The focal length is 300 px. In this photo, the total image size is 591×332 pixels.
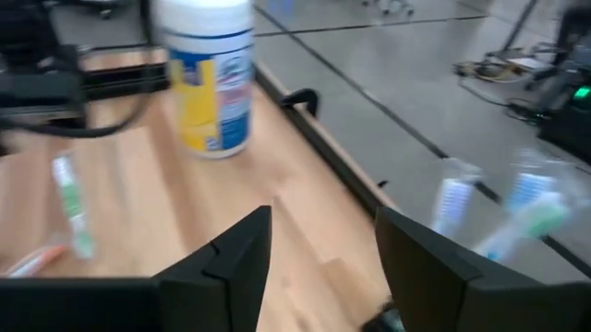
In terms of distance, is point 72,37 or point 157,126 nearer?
point 157,126

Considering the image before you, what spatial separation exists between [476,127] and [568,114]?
22.46 inches

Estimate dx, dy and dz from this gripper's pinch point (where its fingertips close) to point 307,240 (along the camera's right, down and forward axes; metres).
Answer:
(0.003, 0.069, 0.249)

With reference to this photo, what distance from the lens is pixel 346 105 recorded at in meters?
2.21

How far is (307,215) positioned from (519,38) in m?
3.96

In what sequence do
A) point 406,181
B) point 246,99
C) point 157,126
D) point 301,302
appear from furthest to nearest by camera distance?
point 406,181 → point 157,126 → point 246,99 → point 301,302

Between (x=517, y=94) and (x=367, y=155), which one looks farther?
(x=517, y=94)

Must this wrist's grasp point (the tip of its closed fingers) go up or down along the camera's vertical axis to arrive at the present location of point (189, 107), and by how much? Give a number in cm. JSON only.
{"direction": "up", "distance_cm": 9.3}

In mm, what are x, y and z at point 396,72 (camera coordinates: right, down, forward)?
(920, -860, 2720)

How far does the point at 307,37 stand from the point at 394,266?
3282 mm

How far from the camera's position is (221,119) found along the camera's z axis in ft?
1.29

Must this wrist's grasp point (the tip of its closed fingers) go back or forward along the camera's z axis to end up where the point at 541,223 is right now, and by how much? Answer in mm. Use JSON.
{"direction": "forward", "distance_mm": 71}

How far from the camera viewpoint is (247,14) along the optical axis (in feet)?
1.11

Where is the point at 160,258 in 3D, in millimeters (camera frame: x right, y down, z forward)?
(-145, 99, 320)

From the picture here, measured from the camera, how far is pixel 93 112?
1.584ft

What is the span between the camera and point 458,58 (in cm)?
312.0

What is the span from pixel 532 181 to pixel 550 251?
1.70 meters

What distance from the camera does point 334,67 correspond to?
2649mm

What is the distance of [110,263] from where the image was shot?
0.31 meters

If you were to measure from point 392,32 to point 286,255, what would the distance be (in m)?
3.71

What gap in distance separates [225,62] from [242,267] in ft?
1.04

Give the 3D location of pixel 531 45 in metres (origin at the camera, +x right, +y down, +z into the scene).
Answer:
(2.429, -1.249, 3.057)

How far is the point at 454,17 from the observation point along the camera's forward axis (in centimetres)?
410.4

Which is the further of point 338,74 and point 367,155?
point 338,74

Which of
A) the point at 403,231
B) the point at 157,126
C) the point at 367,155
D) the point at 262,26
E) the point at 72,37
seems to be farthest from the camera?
the point at 262,26

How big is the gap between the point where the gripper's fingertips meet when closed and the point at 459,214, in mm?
145

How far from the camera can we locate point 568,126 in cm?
206.6
